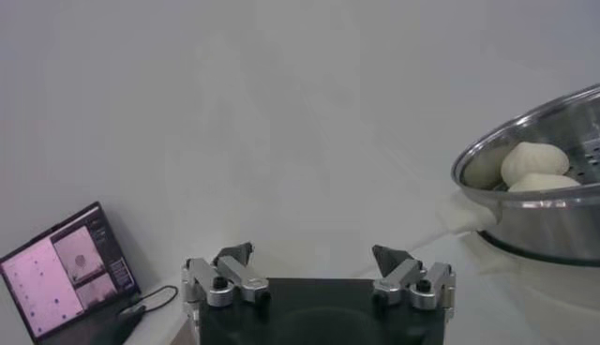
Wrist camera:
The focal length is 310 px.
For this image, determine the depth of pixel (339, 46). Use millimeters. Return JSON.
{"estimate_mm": 650}

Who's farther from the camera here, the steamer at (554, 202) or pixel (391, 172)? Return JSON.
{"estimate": "pixel (391, 172)"}

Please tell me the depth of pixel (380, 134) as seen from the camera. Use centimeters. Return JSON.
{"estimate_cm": 67.1}

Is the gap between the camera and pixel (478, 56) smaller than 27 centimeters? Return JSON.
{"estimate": false}

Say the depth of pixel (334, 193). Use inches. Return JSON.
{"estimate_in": 27.8}

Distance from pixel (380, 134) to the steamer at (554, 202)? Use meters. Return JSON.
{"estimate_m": 0.435}

